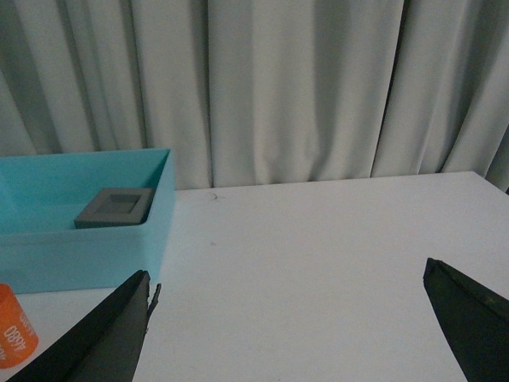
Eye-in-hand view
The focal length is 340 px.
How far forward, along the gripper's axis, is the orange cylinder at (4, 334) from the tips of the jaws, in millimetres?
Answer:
153 mm more.
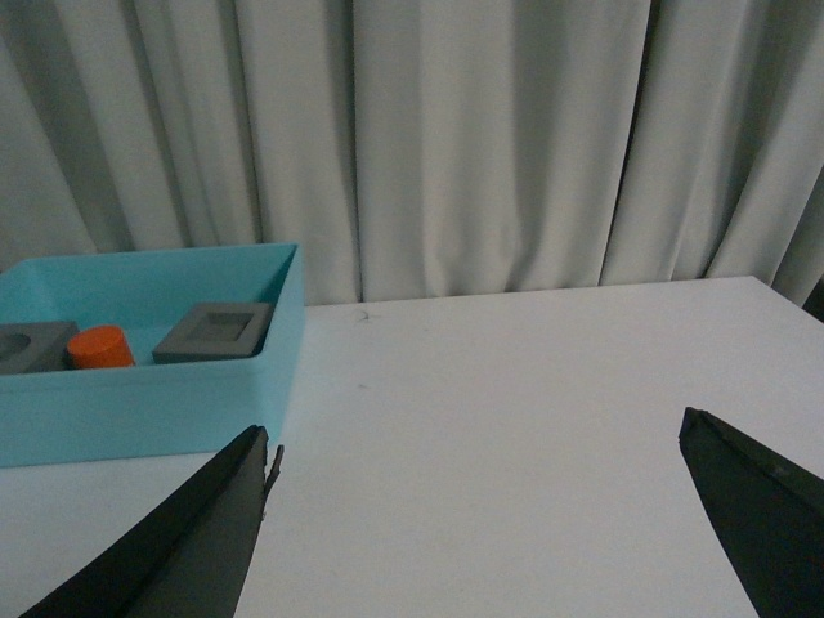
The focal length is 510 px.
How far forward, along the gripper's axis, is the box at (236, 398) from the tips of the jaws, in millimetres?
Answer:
257 mm more.
